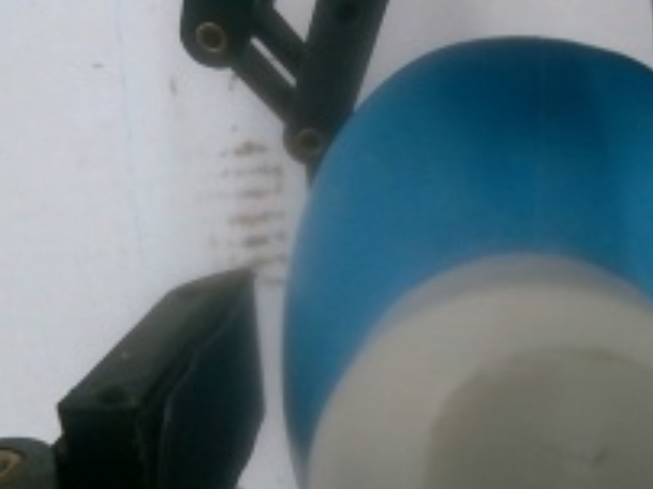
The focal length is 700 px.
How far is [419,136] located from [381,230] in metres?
0.013

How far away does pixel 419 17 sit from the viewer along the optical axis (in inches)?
12.80

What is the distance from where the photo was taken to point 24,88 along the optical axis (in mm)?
373

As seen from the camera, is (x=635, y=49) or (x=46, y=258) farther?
(x=46, y=258)

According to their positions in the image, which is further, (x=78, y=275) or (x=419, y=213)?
(x=78, y=275)

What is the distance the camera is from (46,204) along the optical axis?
378 mm

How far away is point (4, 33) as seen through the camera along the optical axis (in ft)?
1.218

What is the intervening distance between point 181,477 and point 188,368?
15mm

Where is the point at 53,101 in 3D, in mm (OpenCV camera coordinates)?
(-134, -70, 370)

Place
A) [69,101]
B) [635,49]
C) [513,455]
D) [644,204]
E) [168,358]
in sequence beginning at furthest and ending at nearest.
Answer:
[69,101] → [635,49] → [168,358] → [644,204] → [513,455]

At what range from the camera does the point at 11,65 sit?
373mm

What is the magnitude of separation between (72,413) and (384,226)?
0.152 ft

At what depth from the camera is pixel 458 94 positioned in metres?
0.088

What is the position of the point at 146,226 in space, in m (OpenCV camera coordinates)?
(-0.089, -0.008, 0.368)

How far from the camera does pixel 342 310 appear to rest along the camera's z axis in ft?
0.270

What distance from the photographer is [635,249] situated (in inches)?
3.01

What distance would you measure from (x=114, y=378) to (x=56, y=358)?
31.6 centimetres

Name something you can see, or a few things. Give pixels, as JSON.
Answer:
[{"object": "bottle", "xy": [525, 213]}]
